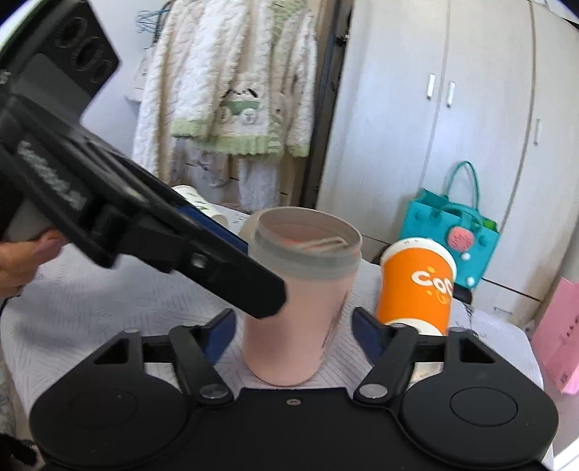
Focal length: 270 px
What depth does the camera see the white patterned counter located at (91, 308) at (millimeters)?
192 mm.
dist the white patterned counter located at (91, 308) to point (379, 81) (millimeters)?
949 mm.
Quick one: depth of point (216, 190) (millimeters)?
1317 mm.
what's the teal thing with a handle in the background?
a small handbag
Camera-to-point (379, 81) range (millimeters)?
736 mm.
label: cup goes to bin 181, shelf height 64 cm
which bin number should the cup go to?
the cup should go to bin 181.
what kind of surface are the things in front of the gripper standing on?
they're on a light tabletop with a striped pattern.
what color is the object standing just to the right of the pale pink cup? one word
orange
